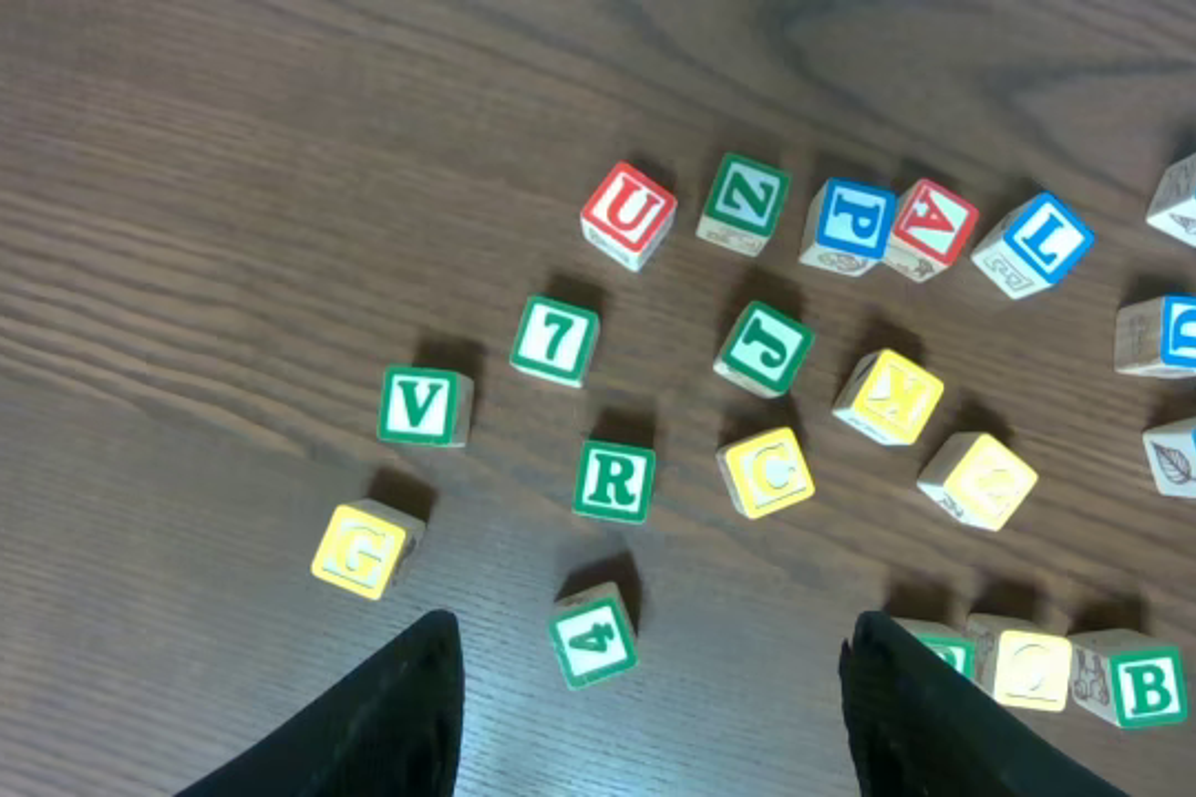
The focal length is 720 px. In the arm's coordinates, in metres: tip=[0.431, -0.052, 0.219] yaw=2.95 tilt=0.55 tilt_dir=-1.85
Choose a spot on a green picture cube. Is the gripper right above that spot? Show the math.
Green picture cube: at (610, 490)
Going straight down, the gripper lands at: (616, 524)
Gap right in the picture ≈ -0.003 m
Gap up in the picture ≈ 0.016 m
Picture right, in the arm's axes = (cos(yaw), sin(yaw)) = (cos(2.95), sin(2.95)) = (-0.982, 0.190)
Picture up, in the arm's axes = (-sin(yaw), cos(yaw)) = (-0.190, -0.982)
Move = gap right × picture right + gap up × picture up = -0.003 × (-0.982, 0.190) + 0.016 × (-0.190, -0.982) = (0.000, -0.016) m
Target = tip + move = (0.431, -0.052) + (0.000, -0.016) = (0.431, -0.068) m
Length of the move = √(0.000² + (-0.016)²) = 0.016 m
Lined up (within 0.02 m)? 0.016 < 0.02, so yes
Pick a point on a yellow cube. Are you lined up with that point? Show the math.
Yellow cube: at (763, 461)
Going straight down, the gripper lands at: (616, 524)
Gap right in the picture ≈ 0.059 m
Gap up in the picture ≈ 0.028 m
Picture right, in the arm's axes = (cos(yaw), sin(yaw)) = (cos(2.95), sin(2.95)) = (-0.982, 0.190)
Picture up, in the arm's axes = (-sin(yaw), cos(yaw)) = (-0.190, -0.982)
Move = gap right × picture right + gap up × picture up = 0.059 × (-0.982, 0.190) + 0.028 × (-0.190, -0.982) = (-0.063, -0.016) m
Target = tip + move = (0.431, -0.052) + (-0.063, -0.016) = (0.368, -0.068) m
Length of the move = √((-0.063)² + (-0.016)²) = 0.065 m
Lined up (within 0.02 m)? 0.065 ≥ 0.02, so no
